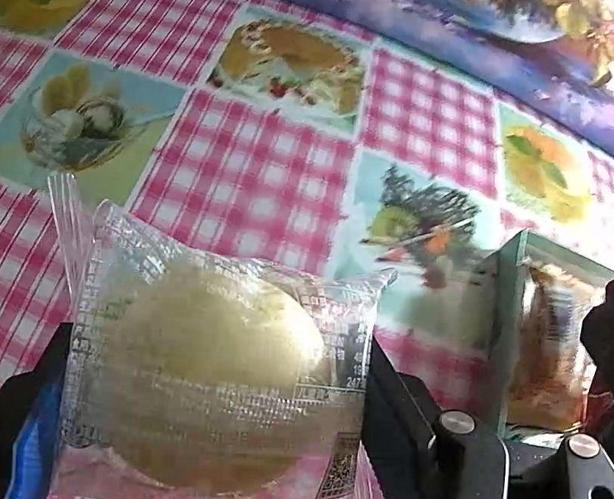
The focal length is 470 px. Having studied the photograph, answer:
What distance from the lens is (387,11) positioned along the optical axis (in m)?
0.380

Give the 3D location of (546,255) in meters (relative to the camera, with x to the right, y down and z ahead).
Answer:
(0.181, 0.007, 0.315)

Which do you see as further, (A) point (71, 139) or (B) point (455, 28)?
(B) point (455, 28)

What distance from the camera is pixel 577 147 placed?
0.415 m

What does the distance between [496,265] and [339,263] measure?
0.405 feet

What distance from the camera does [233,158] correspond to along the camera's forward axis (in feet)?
0.977

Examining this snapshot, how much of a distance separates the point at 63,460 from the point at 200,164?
231 mm

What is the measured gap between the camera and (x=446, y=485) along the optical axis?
2.82 inches

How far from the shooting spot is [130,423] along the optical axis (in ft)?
0.281

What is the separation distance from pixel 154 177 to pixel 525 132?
0.334 m

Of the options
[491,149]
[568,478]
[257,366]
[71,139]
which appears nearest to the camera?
[568,478]

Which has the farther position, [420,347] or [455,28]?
[455,28]

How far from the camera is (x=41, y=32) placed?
0.996ft

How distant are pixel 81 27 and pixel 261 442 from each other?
0.360m

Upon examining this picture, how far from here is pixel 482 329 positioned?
0.964ft

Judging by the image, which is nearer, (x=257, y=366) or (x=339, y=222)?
(x=257, y=366)

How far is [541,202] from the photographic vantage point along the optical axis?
0.362 meters

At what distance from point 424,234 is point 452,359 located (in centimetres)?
8.6

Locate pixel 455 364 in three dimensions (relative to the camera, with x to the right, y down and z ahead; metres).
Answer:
(0.095, 0.072, 0.277)

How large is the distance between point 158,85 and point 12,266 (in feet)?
0.544

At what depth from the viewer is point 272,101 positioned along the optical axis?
1.067 feet

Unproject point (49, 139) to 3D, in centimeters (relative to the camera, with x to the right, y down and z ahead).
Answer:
(-16.8, -7.2, 26.7)

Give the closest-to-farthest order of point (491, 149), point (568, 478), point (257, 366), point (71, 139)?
point (568, 478) → point (257, 366) → point (71, 139) → point (491, 149)
